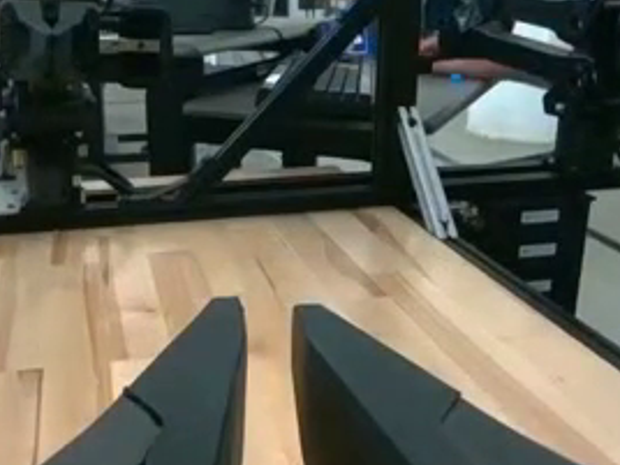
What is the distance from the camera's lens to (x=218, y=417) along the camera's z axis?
0.070 metres

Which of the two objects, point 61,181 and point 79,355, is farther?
point 61,181

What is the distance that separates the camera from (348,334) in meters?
0.094

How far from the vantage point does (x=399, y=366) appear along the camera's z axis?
8.5 cm

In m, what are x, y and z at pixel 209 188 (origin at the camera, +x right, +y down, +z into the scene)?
(-0.097, -0.042, 0.702)

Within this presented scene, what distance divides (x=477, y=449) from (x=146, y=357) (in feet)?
1.355

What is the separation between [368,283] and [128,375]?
0.657ft

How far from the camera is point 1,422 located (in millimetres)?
390

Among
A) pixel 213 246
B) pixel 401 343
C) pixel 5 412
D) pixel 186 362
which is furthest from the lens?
pixel 213 246

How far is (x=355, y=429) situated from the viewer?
0.257 ft

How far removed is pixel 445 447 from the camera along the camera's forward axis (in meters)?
0.068

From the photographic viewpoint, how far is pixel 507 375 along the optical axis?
0.460 metres

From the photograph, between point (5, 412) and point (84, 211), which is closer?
point (5, 412)

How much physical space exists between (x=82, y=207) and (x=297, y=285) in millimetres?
233

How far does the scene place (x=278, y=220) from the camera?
68.3 centimetres

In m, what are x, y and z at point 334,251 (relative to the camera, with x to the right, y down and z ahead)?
(0.017, 0.015, 0.617)

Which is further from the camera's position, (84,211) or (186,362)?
(84,211)

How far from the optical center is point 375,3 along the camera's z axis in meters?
0.707

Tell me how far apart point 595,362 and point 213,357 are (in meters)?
0.437

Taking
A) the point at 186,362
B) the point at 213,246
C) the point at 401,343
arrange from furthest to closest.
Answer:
1. the point at 213,246
2. the point at 401,343
3. the point at 186,362

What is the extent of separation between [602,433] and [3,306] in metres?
0.382

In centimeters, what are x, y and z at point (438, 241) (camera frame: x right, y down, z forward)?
(10.3, 0.7, 64.4)
